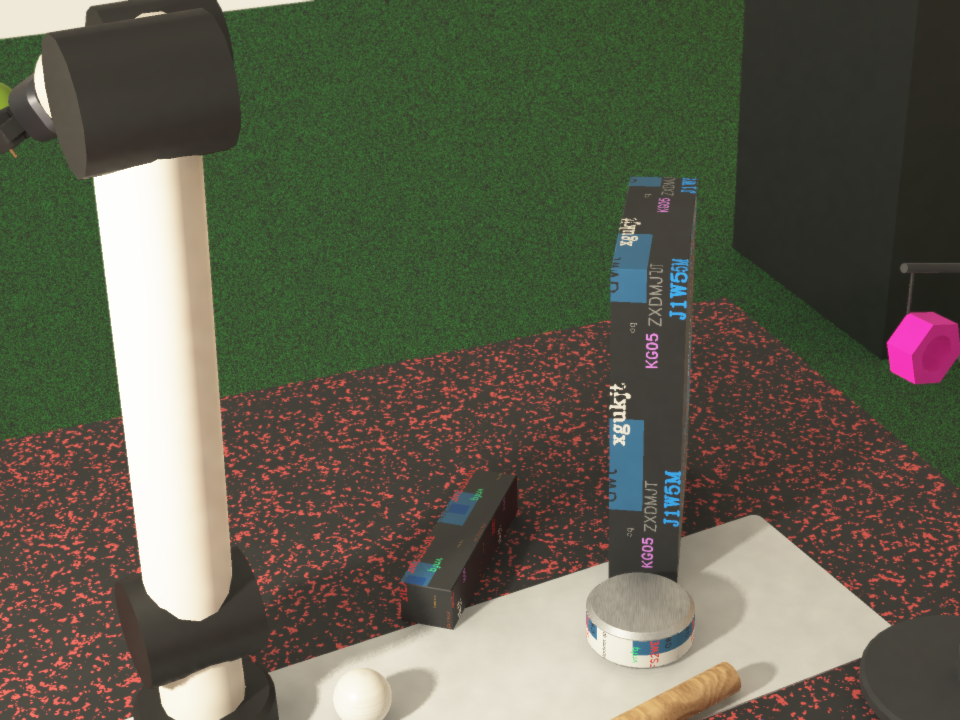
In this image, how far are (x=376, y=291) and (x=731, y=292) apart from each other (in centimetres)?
75.2

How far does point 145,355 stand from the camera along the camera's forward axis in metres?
0.88

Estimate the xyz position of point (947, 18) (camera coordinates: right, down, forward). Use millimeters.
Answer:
(800, -585, 2548)

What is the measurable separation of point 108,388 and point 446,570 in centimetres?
178.3

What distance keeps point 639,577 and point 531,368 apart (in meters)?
0.43

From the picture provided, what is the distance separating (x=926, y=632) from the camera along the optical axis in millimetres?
1151

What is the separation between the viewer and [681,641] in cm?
114.2

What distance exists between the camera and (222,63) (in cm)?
78.8

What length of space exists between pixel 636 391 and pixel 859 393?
1.68 metres

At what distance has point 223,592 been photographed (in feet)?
3.33

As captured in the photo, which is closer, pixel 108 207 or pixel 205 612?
pixel 108 207

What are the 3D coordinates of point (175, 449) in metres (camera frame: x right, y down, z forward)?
(-0.188, 0.055, 0.921)

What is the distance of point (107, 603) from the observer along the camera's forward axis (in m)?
1.25

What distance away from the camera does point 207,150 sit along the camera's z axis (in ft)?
2.67

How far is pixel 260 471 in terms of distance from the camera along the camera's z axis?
1.42 meters

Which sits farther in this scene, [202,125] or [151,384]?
[151,384]

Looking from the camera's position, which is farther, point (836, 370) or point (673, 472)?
point (836, 370)
